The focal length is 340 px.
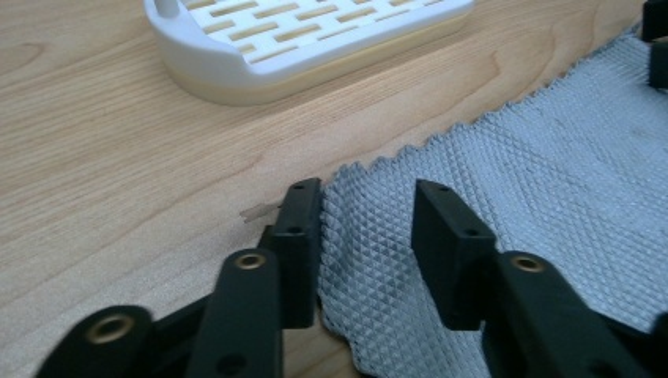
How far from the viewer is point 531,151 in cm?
14.3

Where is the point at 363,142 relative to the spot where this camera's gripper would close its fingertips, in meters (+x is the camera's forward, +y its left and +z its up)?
(0.022, -0.002, 0.026)

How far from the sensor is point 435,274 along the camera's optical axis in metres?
0.081

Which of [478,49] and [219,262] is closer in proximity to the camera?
[219,262]

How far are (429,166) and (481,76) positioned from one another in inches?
2.66

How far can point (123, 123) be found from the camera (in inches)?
4.95

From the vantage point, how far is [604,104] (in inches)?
6.54

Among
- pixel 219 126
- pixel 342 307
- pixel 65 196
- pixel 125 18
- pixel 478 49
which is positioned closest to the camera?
pixel 342 307

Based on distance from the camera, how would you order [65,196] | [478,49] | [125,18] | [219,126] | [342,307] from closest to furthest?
1. [342,307]
2. [65,196]
3. [219,126]
4. [125,18]
5. [478,49]

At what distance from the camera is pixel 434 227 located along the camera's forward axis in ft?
0.267

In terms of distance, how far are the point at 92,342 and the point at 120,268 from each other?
0.055 metres

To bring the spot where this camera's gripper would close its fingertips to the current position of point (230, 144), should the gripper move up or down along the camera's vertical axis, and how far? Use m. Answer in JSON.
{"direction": "up", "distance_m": 0.024}

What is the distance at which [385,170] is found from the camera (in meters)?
0.129

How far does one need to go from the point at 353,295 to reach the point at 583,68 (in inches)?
7.10

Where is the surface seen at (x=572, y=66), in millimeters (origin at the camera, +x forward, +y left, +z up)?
(180, -127, 65)

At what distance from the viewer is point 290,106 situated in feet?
0.461

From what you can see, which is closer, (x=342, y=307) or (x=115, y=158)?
(x=342, y=307)

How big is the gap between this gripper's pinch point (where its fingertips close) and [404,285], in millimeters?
31

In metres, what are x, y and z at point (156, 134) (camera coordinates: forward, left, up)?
(0.125, 0.065, 0.020)

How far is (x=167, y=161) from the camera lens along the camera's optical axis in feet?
0.393

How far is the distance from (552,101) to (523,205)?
2.62 inches

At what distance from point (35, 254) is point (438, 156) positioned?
0.137 meters

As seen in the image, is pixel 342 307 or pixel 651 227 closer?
pixel 342 307

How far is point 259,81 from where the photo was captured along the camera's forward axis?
128 mm

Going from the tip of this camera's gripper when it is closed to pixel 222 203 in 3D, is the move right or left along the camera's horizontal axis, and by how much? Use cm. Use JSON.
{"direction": "left", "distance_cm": 4.7}

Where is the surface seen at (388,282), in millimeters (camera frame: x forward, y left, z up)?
(90, -14, -25)

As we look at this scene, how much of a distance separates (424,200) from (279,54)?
0.289 feet
